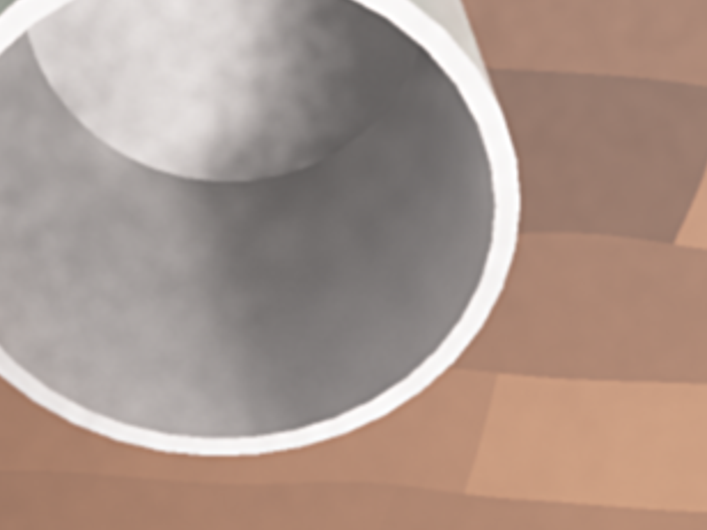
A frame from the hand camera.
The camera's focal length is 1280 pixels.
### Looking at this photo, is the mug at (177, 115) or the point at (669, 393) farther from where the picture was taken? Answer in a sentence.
Of the mug at (177, 115) and the point at (669, 393), the one farther from the camera is the point at (669, 393).

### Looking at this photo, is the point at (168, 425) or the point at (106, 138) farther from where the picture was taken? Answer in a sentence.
Of the point at (168, 425) and the point at (106, 138), the one farther from the camera is the point at (106, 138).

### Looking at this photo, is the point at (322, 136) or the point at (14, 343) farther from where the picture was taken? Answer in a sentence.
Of the point at (322, 136) and the point at (14, 343), the one farther from the camera is the point at (322, 136).

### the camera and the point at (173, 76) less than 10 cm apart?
no

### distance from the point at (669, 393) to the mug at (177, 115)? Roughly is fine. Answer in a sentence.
The 3D distance between the point at (669, 393) and the mug at (177, 115) comes to 13 cm.

